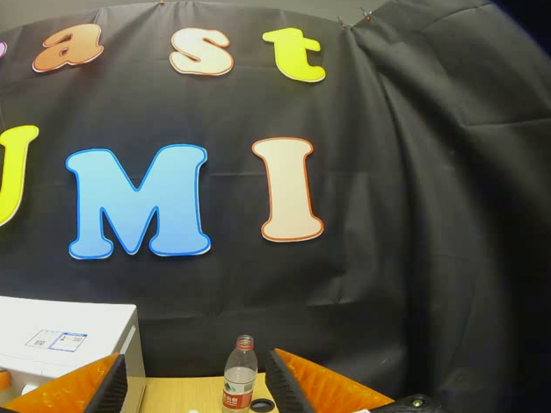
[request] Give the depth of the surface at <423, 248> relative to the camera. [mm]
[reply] 662 mm from the camera.
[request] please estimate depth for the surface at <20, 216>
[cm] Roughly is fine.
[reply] The surface at <20, 216> sits about 45 cm away.
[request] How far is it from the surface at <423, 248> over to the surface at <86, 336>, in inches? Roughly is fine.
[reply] Close to 30 in.
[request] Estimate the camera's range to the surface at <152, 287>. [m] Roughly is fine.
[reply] Estimated at 0.56 m.
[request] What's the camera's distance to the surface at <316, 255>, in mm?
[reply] It's 698 mm away.
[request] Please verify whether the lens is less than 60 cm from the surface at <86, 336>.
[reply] yes
